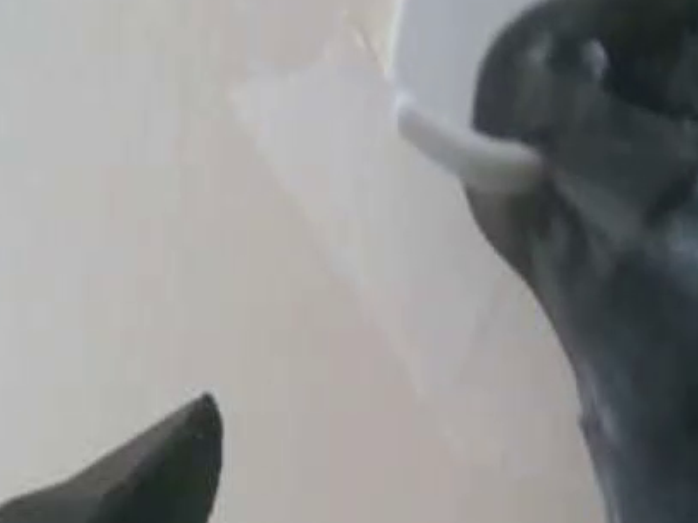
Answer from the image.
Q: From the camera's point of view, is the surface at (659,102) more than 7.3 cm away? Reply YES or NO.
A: YES
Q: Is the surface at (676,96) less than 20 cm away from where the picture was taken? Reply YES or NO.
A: YES
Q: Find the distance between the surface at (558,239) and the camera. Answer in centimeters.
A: Its depth is about 13.5 cm.
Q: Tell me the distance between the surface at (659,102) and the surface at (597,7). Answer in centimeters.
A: Just about 1.5 cm.
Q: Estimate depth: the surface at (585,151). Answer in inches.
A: 5.1 in, roughly.
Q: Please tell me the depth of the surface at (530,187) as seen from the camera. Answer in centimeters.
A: Estimated at 13.6 cm.
